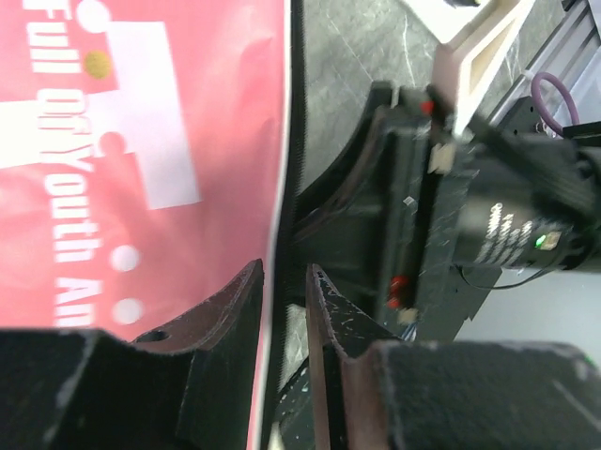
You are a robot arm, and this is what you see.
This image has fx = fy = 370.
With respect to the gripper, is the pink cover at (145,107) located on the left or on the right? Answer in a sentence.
With the gripper as reference, the pink cover at (145,107) sits to the left.

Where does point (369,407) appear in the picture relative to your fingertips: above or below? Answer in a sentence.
Point (369,407) appears below the fingertips in the picture.

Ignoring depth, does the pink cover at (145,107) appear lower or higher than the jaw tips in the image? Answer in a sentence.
In the image, the pink cover at (145,107) appears higher than the jaw tips.

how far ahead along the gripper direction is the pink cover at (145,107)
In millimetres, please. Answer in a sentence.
In the gripper's forward direction, the gap from the tips to the pink cover at (145,107) measures 72 millimetres.

